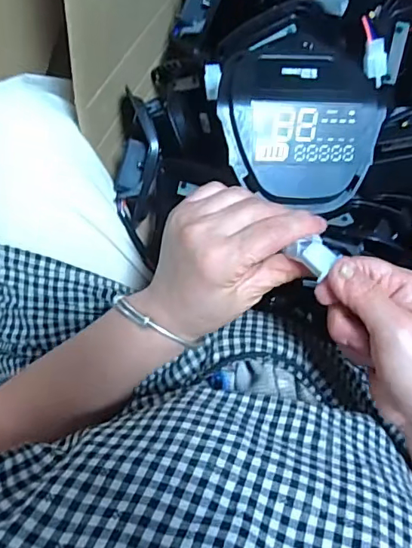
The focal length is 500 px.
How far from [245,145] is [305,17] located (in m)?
0.205

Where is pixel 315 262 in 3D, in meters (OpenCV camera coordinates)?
(0.068, -0.007, 0.305)

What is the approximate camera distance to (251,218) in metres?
0.323

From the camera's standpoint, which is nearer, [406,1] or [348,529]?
[348,529]

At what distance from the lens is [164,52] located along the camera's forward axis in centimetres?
56.2

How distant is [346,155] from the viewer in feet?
1.242

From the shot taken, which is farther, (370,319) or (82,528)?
(370,319)

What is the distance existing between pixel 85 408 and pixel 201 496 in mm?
141

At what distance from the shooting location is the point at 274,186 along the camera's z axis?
375 mm

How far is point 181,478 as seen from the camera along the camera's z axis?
24.1 cm

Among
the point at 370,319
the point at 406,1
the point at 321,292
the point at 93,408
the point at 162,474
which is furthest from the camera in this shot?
the point at 406,1

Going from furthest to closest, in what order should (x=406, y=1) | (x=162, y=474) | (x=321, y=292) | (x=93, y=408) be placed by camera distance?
(x=406, y=1) > (x=93, y=408) > (x=321, y=292) > (x=162, y=474)

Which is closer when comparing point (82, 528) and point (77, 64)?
point (82, 528)

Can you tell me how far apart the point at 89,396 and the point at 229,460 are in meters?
0.133

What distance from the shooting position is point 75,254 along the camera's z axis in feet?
1.420

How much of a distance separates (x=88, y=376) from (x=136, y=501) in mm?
141

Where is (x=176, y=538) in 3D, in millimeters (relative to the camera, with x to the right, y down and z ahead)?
(-12, 115, 213)

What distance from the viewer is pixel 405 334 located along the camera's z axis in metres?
0.269

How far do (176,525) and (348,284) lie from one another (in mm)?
161

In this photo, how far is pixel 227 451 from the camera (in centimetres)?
25.9

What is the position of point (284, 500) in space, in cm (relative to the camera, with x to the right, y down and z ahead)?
(3.9, 11.2, 24.1)

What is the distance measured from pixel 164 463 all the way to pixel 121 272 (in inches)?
9.43

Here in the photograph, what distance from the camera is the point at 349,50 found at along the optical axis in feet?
1.622
